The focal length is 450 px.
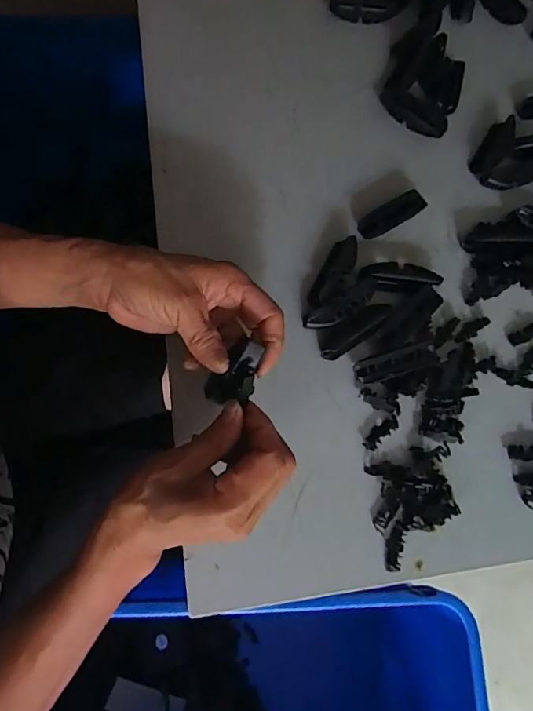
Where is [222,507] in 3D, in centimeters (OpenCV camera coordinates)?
(-2.5, 8.1, 24.9)

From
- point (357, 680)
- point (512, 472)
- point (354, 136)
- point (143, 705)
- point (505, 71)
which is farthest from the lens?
point (357, 680)

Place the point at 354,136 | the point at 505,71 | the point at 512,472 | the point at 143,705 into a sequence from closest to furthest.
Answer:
the point at 512,472
the point at 354,136
the point at 505,71
the point at 143,705

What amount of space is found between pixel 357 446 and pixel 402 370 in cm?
7.2

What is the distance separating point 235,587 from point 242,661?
626 millimetres

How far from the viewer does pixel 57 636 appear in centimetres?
28.4

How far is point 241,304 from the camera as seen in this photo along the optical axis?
30.0 cm

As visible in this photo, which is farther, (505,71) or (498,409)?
(505,71)

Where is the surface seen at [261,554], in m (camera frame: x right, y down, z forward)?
(-0.006, 0.145, 0.344)

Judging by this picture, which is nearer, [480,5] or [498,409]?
[498,409]

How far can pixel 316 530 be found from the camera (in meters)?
0.354

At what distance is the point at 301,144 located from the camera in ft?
1.383

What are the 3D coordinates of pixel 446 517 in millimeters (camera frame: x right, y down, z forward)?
(138, 123, 370)

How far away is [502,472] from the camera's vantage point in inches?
15.26

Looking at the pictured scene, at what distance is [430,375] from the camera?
15.22 inches

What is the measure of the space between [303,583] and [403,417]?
0.150m

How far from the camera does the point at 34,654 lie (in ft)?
0.927

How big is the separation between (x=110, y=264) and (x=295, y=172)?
223mm

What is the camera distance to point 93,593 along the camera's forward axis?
11.05 inches

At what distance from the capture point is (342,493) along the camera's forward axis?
36.2 centimetres

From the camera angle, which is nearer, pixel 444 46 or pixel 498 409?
pixel 498 409

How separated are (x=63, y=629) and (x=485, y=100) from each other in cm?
59.4

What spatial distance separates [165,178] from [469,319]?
30.4 cm
